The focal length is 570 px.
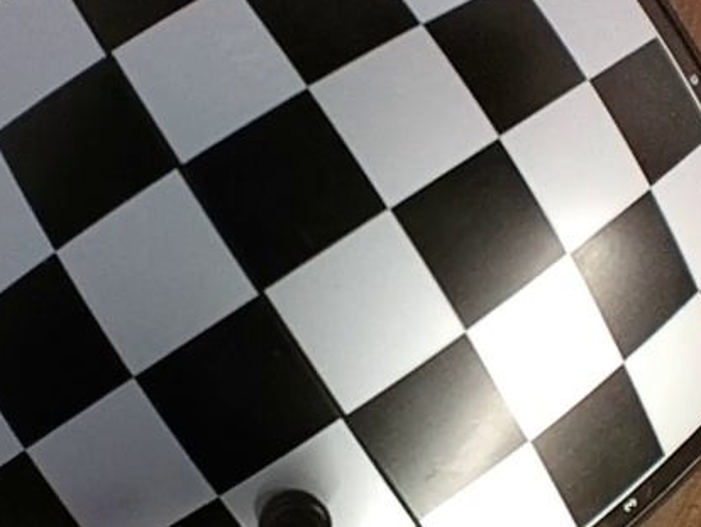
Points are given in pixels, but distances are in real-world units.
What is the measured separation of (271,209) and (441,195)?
37 millimetres

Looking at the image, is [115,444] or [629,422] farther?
[629,422]

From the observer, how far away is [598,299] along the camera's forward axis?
0.424ft

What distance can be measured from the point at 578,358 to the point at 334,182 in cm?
7.1

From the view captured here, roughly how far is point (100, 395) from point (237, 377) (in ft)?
0.098

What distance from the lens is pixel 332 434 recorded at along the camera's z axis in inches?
4.63

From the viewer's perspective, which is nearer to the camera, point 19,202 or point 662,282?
point 19,202

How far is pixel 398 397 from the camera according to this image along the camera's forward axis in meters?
0.120

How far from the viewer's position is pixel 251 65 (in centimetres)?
11.7

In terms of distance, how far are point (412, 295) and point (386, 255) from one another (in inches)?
0.40

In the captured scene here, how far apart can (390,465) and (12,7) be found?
13.7cm

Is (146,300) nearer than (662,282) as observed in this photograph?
Yes

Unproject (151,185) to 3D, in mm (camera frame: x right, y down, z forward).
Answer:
(-41, -16, 113)

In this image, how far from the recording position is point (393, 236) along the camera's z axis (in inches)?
4.77

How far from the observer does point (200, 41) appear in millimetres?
116

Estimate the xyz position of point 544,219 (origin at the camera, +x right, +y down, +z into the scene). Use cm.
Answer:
(4.5, -1.0, 12.7)

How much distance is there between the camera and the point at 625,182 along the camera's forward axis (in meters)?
0.132

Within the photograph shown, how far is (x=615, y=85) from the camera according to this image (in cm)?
13.2

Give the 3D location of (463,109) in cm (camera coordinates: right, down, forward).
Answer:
(2.6, -3.5, 12.5)

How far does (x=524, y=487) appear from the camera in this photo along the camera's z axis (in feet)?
0.409
